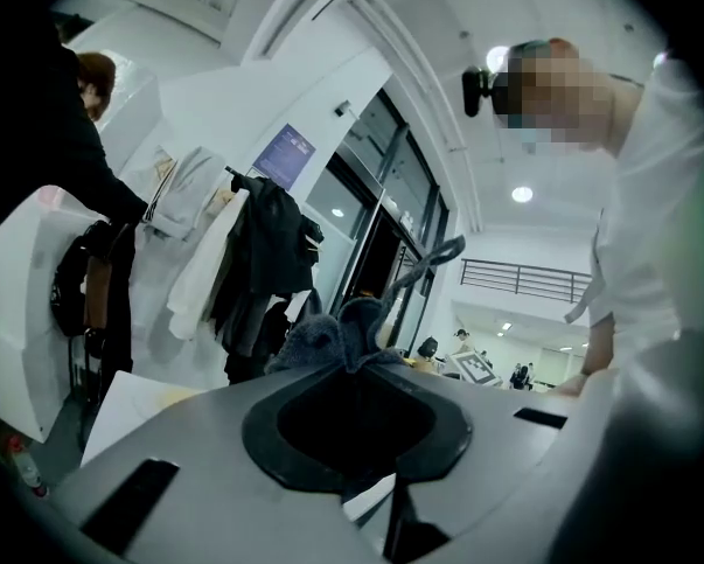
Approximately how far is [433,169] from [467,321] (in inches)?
173.75

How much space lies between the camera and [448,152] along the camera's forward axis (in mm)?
2939

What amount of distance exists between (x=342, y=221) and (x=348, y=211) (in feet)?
0.536

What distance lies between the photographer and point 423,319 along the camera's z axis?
3.847 m

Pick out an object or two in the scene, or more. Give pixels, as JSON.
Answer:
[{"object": "cloth", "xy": [329, 335]}]

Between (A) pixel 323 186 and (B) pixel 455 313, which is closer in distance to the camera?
(A) pixel 323 186

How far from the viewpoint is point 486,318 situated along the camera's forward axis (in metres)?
4.163

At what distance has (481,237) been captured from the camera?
4331mm

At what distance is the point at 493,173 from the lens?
9.742ft

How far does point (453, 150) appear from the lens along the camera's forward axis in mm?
2864

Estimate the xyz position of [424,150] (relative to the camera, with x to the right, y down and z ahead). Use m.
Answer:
(1.502, -2.700, 2.953)

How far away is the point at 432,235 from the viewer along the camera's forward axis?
3890 mm

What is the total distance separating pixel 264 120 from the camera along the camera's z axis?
2.783 ft

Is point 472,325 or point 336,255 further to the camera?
point 472,325

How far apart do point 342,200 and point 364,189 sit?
1.065 ft

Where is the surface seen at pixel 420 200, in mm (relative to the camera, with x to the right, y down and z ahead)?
(1472, -1732, 3405)

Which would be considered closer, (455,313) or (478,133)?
(478,133)

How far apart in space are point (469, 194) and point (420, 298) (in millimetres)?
2920
